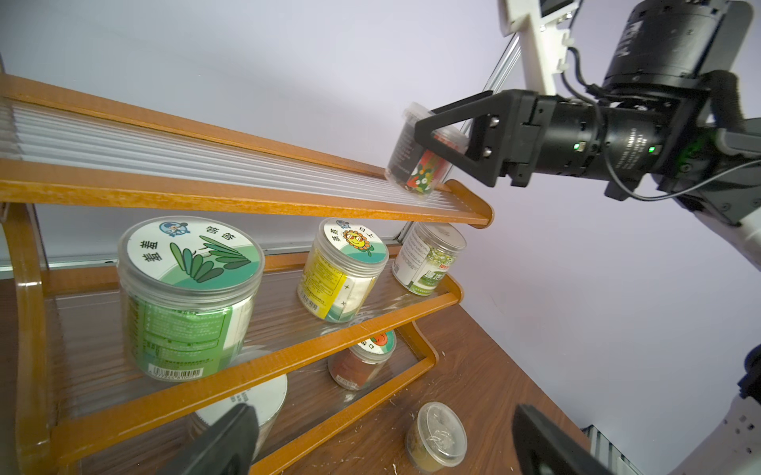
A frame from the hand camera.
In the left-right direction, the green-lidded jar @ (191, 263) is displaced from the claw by 0.13 metres left.
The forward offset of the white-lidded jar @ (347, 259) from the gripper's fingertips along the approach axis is 0.17 metres.
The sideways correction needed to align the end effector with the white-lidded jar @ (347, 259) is 0.03 metres left.
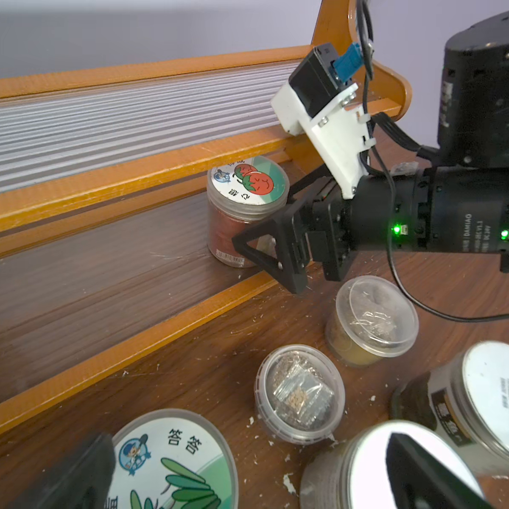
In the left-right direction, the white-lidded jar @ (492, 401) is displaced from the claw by 0.17 metres right.
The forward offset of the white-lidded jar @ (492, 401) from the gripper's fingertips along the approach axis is 0.08 metres.
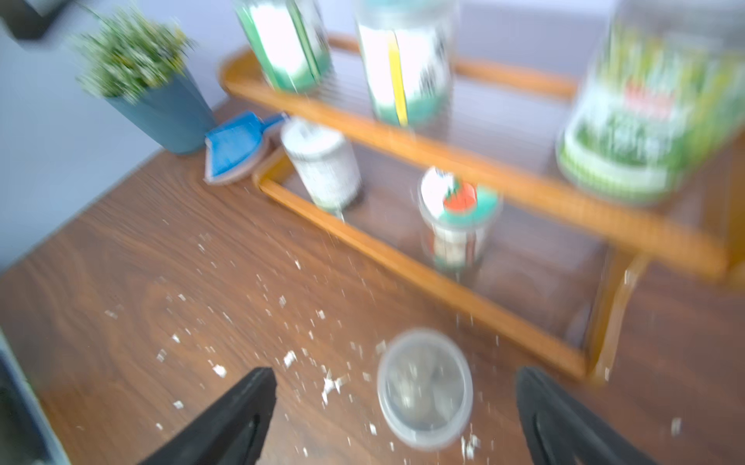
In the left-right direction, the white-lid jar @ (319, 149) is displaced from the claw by 0.07 metres left.
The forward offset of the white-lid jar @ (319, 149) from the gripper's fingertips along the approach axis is 0.26 metres.
